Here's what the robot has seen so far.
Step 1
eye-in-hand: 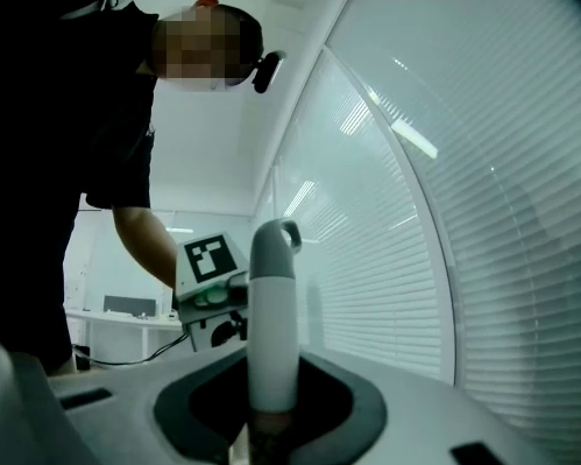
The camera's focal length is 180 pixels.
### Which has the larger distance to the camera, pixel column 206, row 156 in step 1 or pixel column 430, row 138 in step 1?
Pixel column 206, row 156 in step 1

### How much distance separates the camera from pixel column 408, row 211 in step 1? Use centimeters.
About 42.2 centimetres

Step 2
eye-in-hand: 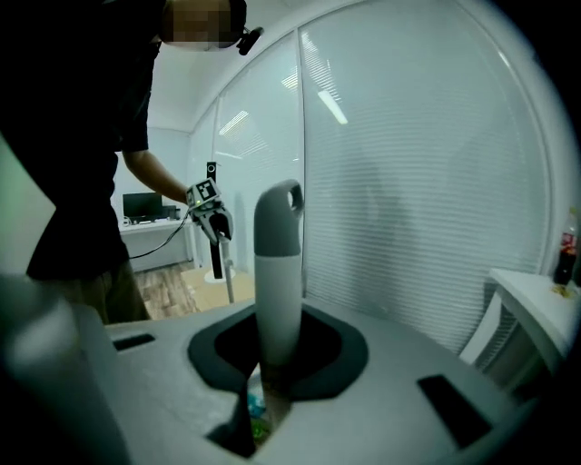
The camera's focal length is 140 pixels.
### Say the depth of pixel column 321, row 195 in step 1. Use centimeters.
About 85.3 centimetres

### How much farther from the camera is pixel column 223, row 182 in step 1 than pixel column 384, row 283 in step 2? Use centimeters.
222.1 centimetres

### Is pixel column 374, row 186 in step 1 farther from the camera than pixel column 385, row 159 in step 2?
Yes

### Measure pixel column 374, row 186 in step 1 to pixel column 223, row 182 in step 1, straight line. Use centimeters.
About 261.2 centimetres

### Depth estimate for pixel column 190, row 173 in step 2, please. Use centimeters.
About 176.6 centimetres

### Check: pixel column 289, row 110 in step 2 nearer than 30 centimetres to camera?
No

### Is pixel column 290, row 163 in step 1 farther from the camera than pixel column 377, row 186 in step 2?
Yes

